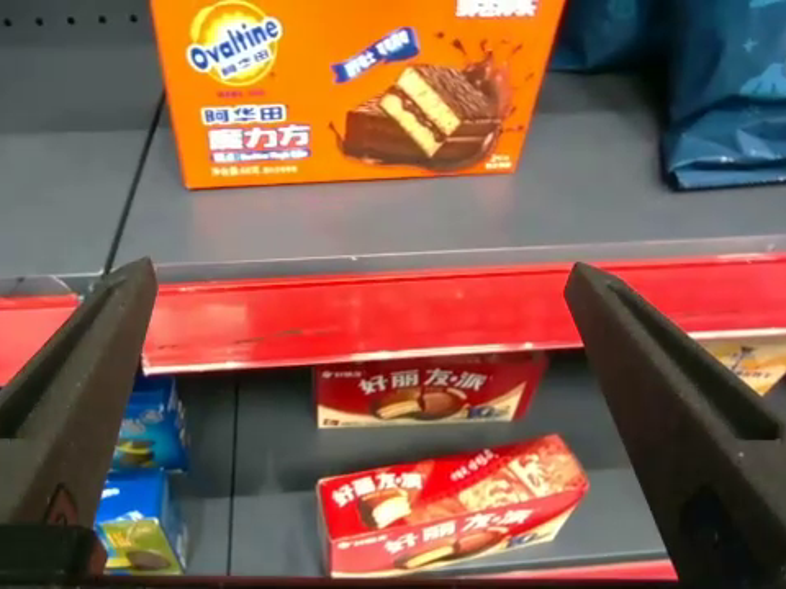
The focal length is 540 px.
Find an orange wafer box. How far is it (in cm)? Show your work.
Pixel: (354, 82)
Edges: (166, 94), (537, 94)
Size in the image = 537 − 166 = 371 px
True size ≈ 17.2 cm
Distance from the camera = focal length × true size / size in the image = 540 × 17.2 / 371 = 25.0 cm
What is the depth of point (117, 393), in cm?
9.9
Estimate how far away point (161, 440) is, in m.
0.541
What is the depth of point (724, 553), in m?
0.074
